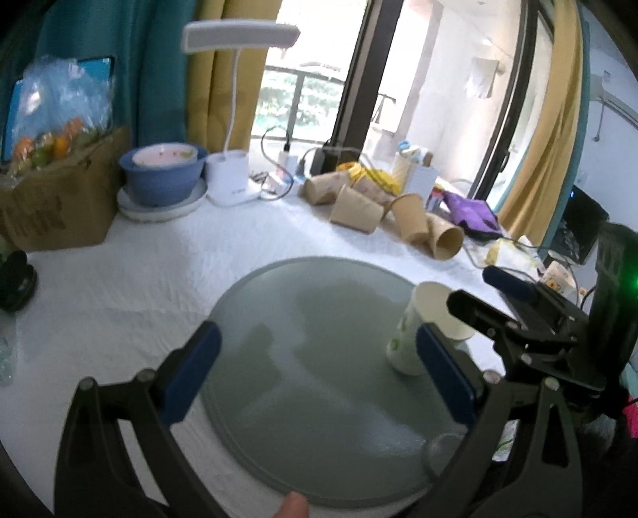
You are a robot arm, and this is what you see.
distance the spot at pixel (388, 357) to the cup at (406, 342)	43 millimeters
lens-to-cup at (406, 342) distance	203 millimeters
the spot at pixel (388, 357) vs the spot at pixel (317, 465) nearer	The spot at pixel (317, 465)
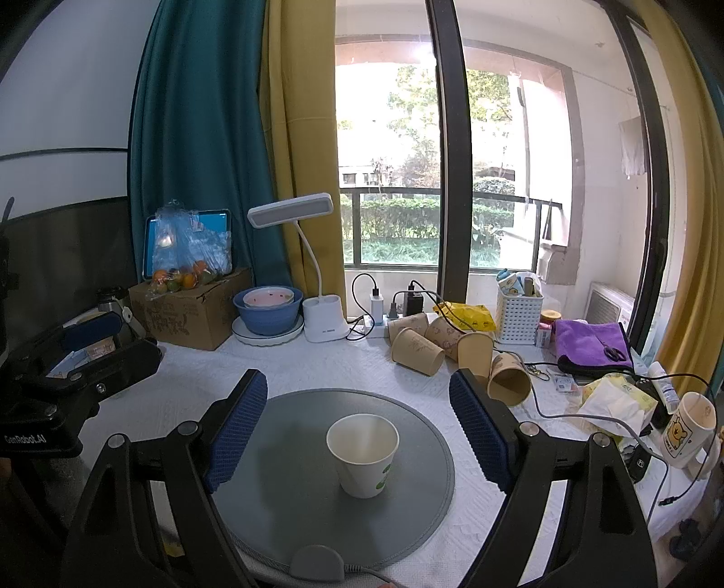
distance the white paper cup at (363, 455) to the cardboard box at (190, 312)	451 millimeters
lens-to-white basket at (518, 317) distance	544 millimeters
the white desk lamp at (317, 317) vs the cardboard box at (190, 312) nearer	The cardboard box
